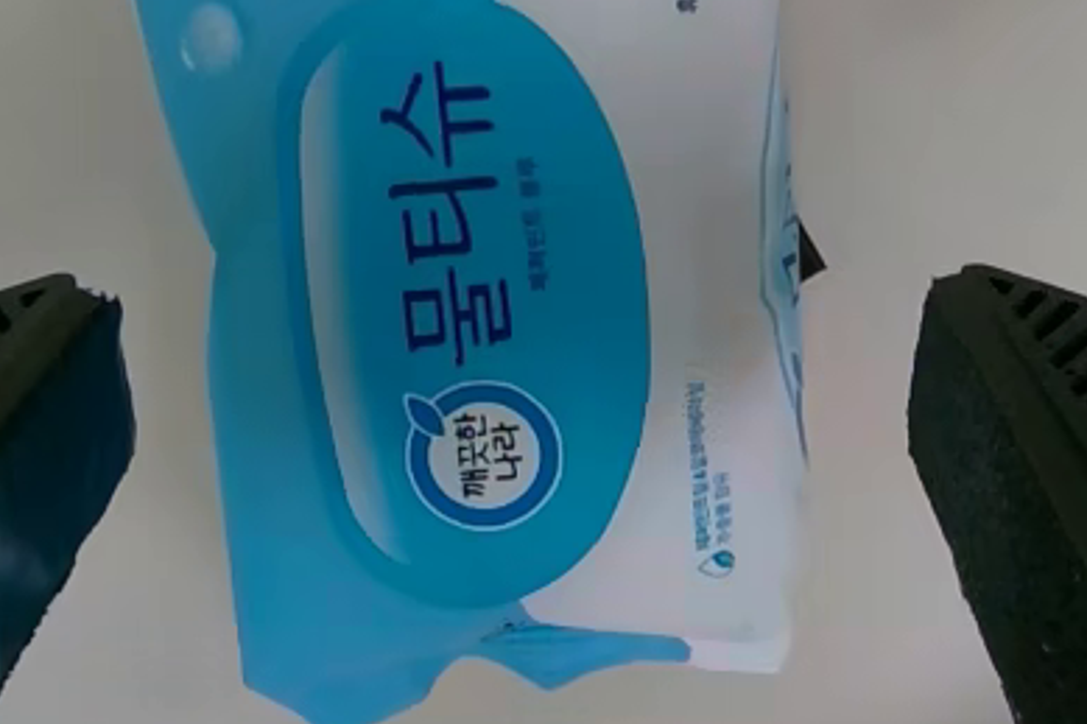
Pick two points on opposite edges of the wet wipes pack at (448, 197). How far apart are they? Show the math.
True size ≈ 7.0 cm
Endpoints: (211, 234), (785, 145)
Size in the image = √((785 − 211)² + (234 − 145)²) = 581 px
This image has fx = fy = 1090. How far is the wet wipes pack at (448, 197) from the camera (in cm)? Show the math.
Depth = focal length × true size / size in the image = 1090 × 7.0 / 581 = 13.1 cm
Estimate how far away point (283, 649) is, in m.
0.144
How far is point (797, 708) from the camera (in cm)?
20.0
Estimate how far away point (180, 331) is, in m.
0.187
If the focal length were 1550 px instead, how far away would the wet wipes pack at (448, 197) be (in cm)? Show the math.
Depth = focal length × true size / size in the image = 1550 × 7.0 / 581 = 18.7 cm
